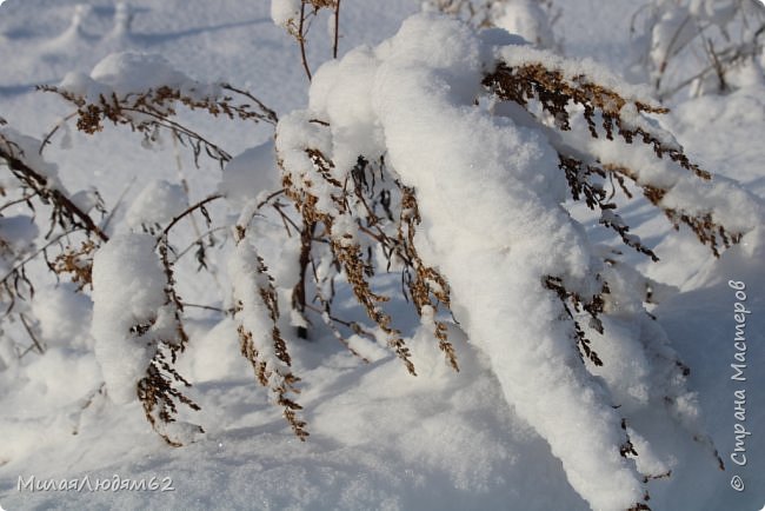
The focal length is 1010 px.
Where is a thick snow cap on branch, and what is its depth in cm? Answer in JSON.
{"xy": [126, 311], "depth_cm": 83.5}
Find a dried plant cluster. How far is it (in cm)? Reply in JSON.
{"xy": [611, 124], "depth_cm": 76.7}
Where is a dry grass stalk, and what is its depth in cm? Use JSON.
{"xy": [161, 114], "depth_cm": 104.8}
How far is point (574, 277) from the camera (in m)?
0.710
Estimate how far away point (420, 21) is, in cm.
79.4
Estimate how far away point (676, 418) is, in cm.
82.9
